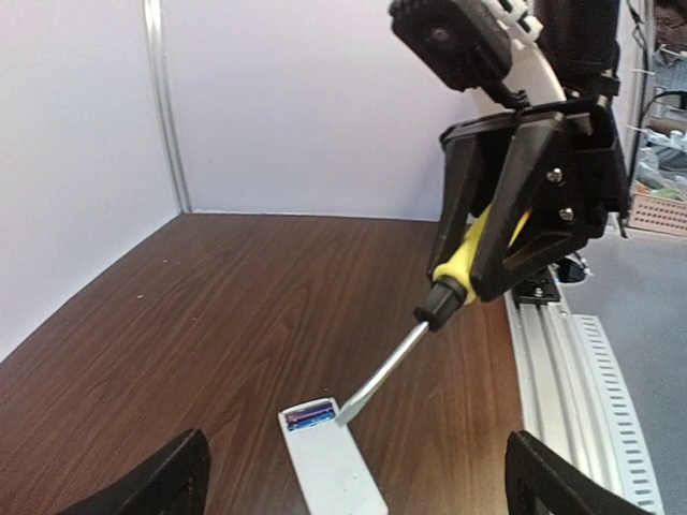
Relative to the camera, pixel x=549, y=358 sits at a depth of 14 in.
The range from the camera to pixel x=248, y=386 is 14 in.
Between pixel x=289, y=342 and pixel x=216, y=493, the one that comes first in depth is pixel x=216, y=493.
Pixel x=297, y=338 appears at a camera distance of 16 in.
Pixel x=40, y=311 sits 18 in from the camera.
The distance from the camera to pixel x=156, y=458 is 3 in.
